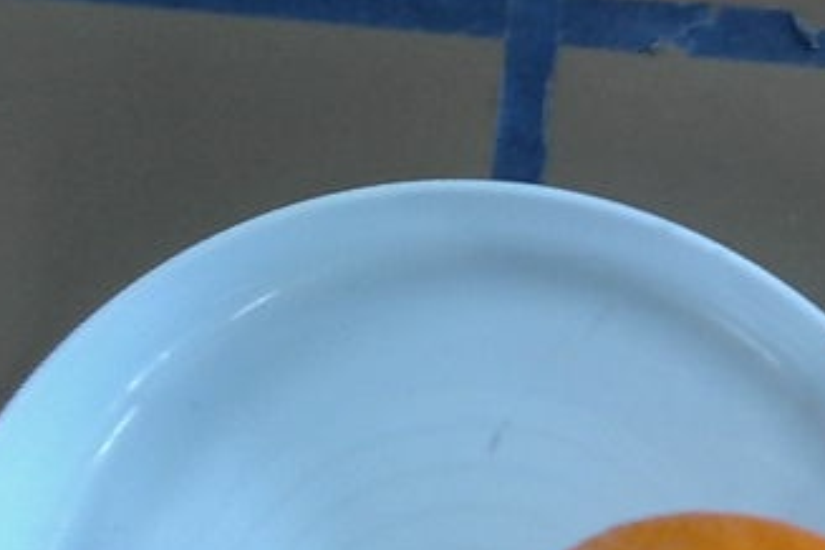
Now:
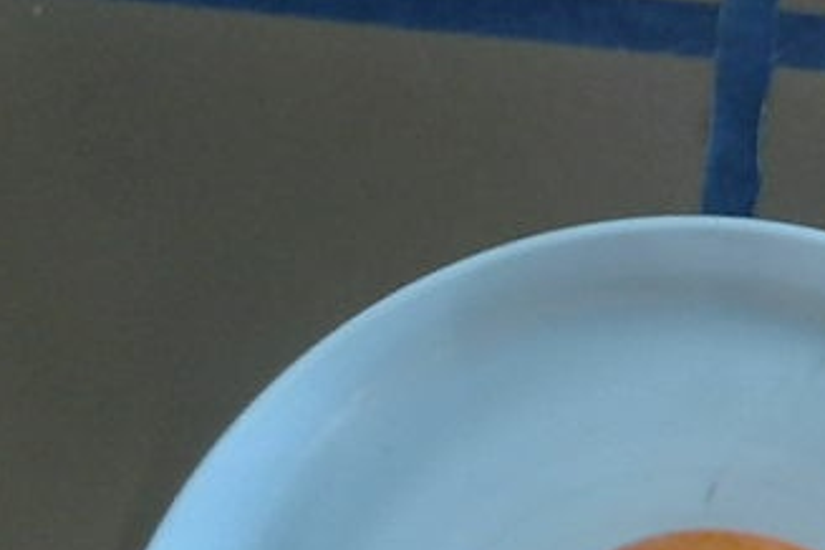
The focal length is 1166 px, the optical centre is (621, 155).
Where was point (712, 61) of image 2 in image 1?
[502, 41]
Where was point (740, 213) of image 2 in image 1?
[525, 180]
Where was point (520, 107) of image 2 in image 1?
[323, 86]
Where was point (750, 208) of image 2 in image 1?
[537, 176]
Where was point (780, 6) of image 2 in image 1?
out of view
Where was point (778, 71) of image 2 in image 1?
[562, 49]
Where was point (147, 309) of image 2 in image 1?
out of view
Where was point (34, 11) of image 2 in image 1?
out of view
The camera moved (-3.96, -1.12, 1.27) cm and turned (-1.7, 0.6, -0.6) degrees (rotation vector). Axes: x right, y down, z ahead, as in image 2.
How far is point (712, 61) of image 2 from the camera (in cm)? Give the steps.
In image 1: (502, 41)
Lens distortion: small
With the camera's turn undone = (502, 41) rotated by (1.7, -0.6, 0.6) degrees = (491, 5)
Disparity in x = 491 − 712 = -221 px
Pixels from centre = 491 − 621 = -130 px
Depth = (focal length × move right − pixels from centre × move ahead) / disparity = (1166 × (-3.96) − (-130) × 1.27) / (-221) = (-4617.36 − (-165.1)) / (-221) = -4452.26 / (-221) = 20.1 cm
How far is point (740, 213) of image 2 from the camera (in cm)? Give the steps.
In image 1: (525, 180)
Lens distortion: small
With the camera's turn undone = (525, 180) rotated by (1.7, -0.6, 0.6) degrees = (513, 144)
Disparity in x = 513 − 740 = -227 px
Pixels from centre = 513 − 621 = -108 px
Depth = (focal length × move right − pixels from centre × move ahead) / disparity = (1166 × (-3.96) − (-108) × 1.27) / (-227) = (-4617.36 − (-137.16)) / (-227) = -4480.2 / (-227) = 19.7 cm
